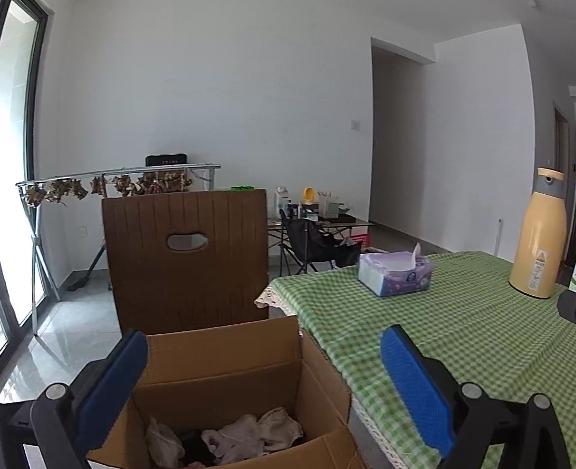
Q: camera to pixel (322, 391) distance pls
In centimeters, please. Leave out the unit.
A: 40.8
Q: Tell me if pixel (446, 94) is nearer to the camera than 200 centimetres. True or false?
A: False.
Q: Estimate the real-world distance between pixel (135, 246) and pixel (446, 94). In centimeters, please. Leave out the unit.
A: 370.6
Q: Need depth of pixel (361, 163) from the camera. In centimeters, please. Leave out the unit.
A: 290.4
